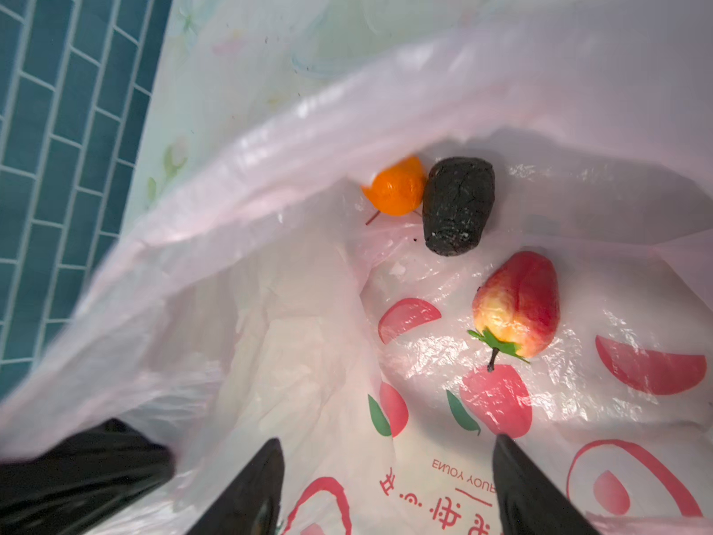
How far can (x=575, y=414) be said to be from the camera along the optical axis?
0.207 m

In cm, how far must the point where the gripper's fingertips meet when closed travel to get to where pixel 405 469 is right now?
20.2

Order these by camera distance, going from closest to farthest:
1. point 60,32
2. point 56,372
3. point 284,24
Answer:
point 56,372 < point 284,24 < point 60,32

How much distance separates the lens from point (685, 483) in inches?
6.86

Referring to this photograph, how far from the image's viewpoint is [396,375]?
276 millimetres

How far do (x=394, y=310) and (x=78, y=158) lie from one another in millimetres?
582

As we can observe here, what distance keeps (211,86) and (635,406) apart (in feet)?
1.931

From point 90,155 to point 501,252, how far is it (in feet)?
2.154

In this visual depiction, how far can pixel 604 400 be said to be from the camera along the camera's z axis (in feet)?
0.655

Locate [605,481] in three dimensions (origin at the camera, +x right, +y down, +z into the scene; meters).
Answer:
(0.174, 0.140, 0.193)

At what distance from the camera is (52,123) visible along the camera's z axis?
0.495m

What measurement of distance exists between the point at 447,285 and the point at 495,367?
74 millimetres

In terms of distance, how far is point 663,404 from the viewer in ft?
0.604

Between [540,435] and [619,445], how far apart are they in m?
0.049

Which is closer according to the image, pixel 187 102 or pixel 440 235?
pixel 440 235

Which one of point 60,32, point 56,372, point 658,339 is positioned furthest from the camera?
point 60,32

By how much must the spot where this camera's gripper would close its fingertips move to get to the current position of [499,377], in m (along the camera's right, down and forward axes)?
(0.109, 0.031, 0.140)

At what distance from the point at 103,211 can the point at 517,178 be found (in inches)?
26.35

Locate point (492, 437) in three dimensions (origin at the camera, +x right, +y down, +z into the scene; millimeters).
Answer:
(110, 127, 231)

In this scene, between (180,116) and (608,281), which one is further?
(180,116)

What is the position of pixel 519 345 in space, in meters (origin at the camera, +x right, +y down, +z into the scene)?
(0.113, 0.050, 0.197)

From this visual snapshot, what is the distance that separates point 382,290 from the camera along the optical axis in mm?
291

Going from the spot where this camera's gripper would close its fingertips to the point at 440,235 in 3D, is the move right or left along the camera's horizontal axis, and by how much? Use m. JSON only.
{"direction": "right", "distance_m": 0.056}

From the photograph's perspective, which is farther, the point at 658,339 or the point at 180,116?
the point at 180,116

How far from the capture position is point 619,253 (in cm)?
20.5

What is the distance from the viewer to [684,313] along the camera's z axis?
0.184m

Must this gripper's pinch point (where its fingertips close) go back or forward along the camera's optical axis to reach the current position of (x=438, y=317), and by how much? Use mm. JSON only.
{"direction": "forward", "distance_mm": 169}
